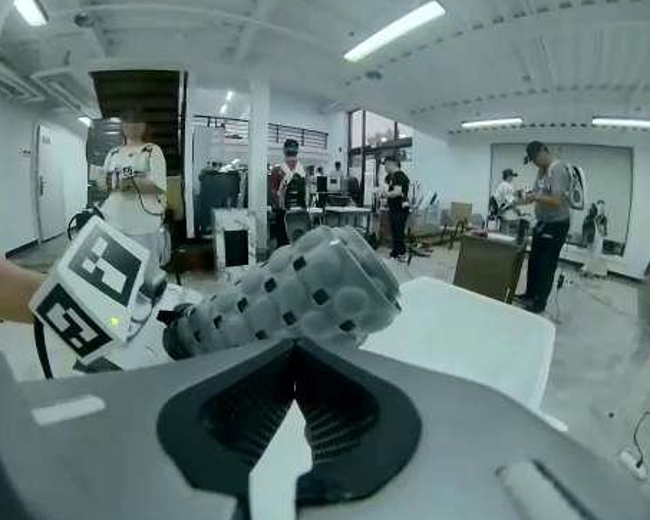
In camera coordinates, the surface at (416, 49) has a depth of 70.6 in.
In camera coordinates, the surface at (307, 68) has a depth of 93.2 in.
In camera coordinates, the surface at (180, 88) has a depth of 81.2 in.
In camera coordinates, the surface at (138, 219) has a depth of 43.3 in.
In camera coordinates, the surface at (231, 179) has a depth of 101.2 in.
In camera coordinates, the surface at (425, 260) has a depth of 138.4 in.
